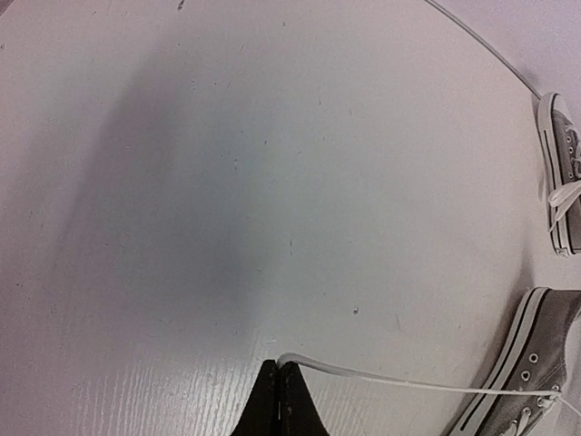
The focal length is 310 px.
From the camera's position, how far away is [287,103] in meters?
0.21

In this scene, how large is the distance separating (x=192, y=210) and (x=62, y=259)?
0.08m

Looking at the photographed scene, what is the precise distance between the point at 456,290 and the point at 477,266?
3.8 centimetres

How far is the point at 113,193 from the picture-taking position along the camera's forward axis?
0.16m

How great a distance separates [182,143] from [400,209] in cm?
15.9

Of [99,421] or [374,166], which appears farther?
[374,166]

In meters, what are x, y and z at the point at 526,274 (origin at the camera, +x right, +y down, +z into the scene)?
(0.271, 0.069, 0.265)

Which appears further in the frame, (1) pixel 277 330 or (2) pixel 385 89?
(2) pixel 385 89

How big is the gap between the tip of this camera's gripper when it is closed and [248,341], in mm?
82

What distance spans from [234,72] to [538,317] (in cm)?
33.4

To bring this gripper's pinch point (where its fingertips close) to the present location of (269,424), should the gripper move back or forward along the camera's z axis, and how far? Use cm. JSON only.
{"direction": "back", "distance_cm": 3.4}

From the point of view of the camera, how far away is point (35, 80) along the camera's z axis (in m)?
0.15

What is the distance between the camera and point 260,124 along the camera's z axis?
197mm

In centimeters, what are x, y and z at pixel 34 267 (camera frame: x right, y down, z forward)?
(-14.4, 3.2, 13.7)

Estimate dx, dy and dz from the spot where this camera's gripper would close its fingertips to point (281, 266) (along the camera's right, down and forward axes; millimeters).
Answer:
(-1, -19, 90)

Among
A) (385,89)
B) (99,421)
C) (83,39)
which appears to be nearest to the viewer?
(99,421)

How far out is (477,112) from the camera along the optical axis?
282mm

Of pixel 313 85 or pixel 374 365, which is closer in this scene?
pixel 374 365

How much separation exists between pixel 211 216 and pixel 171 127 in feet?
0.20

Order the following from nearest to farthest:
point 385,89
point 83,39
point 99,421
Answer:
1. point 99,421
2. point 83,39
3. point 385,89

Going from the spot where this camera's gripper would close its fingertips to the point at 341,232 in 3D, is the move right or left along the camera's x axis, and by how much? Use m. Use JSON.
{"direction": "right", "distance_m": 0.038}

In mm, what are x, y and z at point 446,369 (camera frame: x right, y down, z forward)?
(136, 130, 210)

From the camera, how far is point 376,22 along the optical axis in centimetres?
25.7

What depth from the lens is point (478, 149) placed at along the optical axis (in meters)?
0.27

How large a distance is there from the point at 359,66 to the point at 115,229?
22.0cm

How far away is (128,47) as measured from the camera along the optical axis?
0.581 ft

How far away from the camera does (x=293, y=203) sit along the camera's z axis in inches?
7.62
